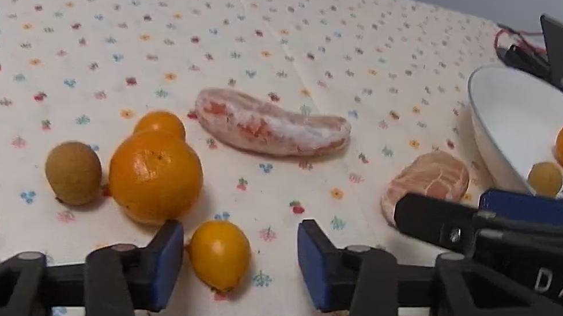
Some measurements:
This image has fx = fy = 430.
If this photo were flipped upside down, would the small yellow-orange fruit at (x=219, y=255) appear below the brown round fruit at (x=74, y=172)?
no
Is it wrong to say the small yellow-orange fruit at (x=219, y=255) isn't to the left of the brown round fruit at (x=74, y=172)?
no
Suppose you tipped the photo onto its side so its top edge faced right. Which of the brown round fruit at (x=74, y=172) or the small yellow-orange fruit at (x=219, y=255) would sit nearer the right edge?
the brown round fruit
